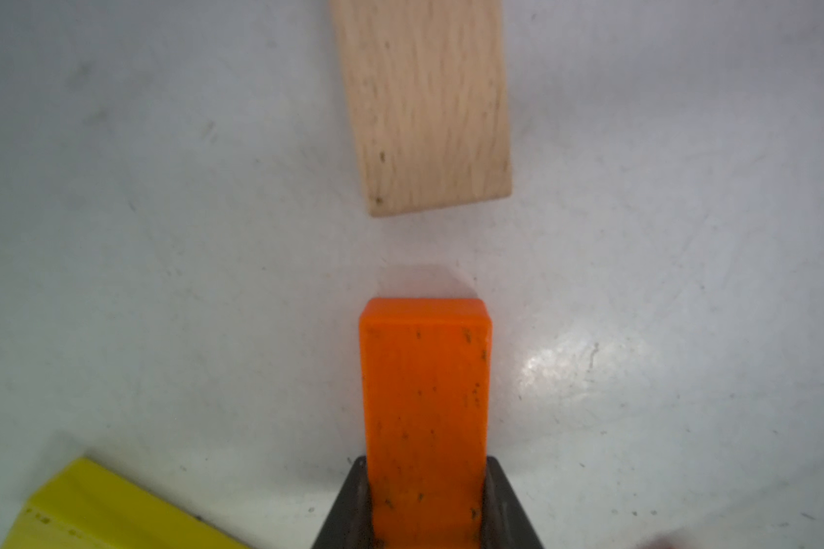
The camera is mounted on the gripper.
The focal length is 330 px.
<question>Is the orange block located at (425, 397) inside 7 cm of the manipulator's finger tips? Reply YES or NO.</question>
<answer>YES</answer>
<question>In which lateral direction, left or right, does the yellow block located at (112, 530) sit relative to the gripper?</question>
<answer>Left</answer>
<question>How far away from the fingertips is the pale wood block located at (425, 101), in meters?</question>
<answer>About 0.09 m</answer>
